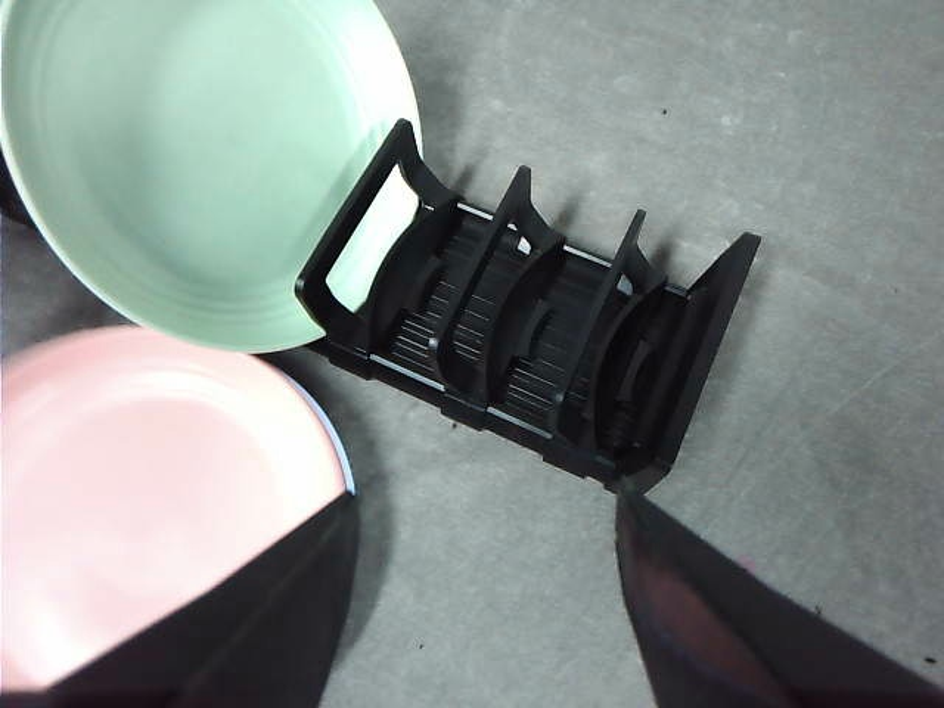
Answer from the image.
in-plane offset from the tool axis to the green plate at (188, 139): left: 136 mm, then up: 52 mm
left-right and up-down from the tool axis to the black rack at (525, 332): right: 22 mm, then down: 47 mm
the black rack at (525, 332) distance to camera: 355 mm
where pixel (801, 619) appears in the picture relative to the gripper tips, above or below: below
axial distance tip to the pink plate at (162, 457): 196 mm
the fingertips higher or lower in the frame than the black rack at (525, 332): lower
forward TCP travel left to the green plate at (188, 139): 217 mm
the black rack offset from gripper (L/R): right: 22 mm
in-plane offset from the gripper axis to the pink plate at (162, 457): left: 165 mm, then down: 103 mm
